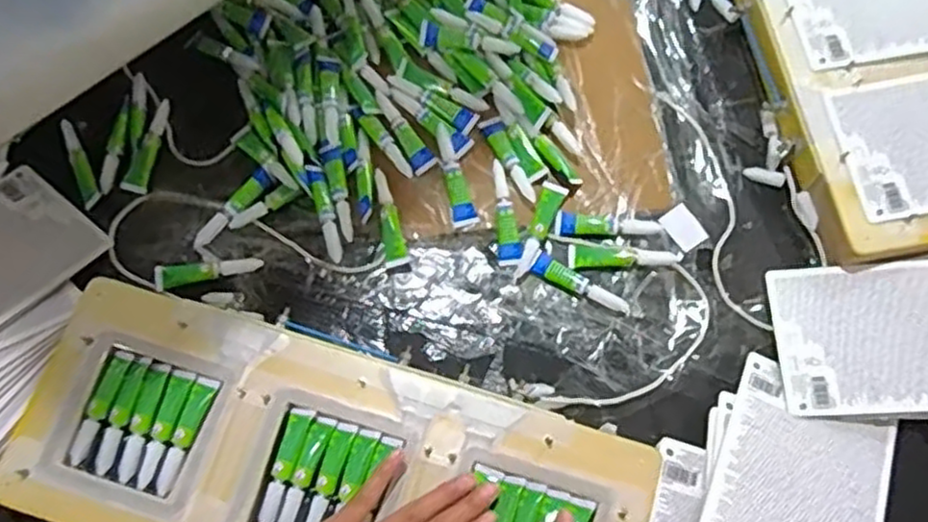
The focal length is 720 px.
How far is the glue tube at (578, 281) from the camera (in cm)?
55.9
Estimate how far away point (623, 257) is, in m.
0.564
